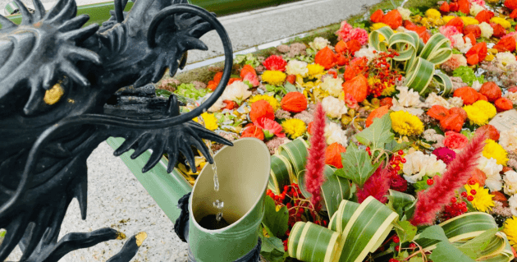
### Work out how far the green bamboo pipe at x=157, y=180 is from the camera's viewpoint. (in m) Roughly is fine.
Approximately 0.56 m.

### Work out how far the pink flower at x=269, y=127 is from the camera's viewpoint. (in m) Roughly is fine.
Approximately 0.74 m.

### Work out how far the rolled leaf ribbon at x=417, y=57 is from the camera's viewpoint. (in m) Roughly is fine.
Approximately 0.91 m.

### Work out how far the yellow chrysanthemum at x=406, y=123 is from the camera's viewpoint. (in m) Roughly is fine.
Approximately 0.77 m.

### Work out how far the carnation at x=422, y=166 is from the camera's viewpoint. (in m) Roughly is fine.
Approximately 0.68 m.

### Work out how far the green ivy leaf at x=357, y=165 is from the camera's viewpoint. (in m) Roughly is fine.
Approximately 0.56 m.

